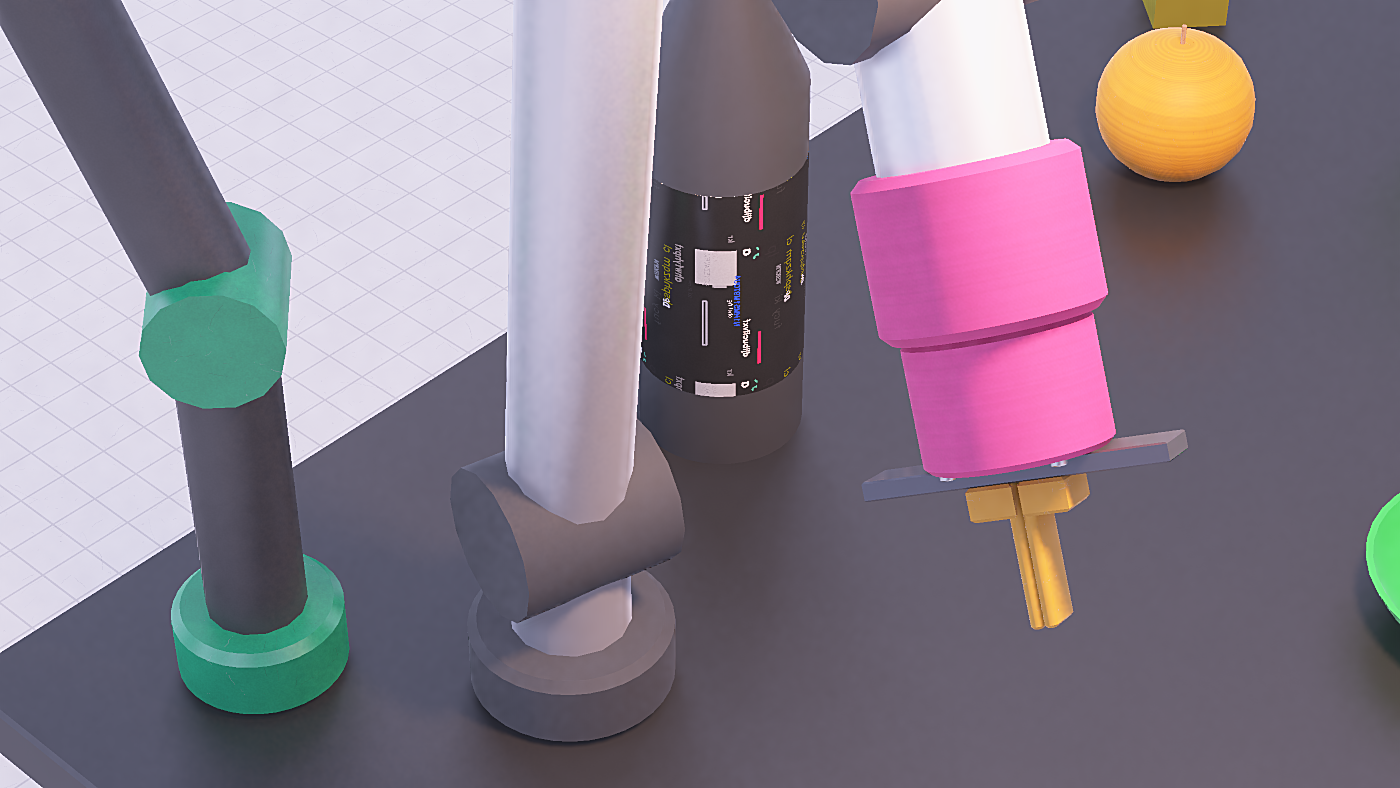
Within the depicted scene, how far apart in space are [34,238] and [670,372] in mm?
1545

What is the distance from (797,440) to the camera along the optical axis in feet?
4.414

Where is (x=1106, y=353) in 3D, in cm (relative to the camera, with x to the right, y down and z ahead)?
(19.5, -1.9, 139.5)

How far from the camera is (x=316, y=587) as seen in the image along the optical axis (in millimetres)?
1218

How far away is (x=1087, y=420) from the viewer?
827 millimetres

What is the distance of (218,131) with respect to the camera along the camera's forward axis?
9.375 ft

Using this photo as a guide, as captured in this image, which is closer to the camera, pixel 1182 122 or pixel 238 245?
pixel 238 245

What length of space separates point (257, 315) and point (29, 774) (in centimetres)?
26.1

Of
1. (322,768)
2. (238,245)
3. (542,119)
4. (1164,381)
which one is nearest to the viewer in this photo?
(542,119)

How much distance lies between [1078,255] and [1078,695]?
17.07 inches

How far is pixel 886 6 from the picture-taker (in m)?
0.799

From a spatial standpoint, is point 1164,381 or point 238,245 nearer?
point 238,245

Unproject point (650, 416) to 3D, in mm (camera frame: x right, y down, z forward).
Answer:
(-23, 10, 1339)

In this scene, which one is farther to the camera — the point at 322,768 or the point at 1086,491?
the point at 322,768

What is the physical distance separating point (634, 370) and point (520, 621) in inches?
4.87

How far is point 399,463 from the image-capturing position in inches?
52.49

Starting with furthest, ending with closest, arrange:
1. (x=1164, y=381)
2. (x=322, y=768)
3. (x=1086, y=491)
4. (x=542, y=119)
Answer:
(x=1164, y=381) → (x=322, y=768) → (x=542, y=119) → (x=1086, y=491)

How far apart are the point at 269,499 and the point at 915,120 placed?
42.7cm

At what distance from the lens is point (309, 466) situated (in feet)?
4.369

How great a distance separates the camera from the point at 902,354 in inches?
33.17

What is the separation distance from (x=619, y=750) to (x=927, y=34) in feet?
1.525

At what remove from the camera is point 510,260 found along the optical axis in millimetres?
1067

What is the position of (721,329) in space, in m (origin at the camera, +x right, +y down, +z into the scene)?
(0.009, -0.028, 1.283)
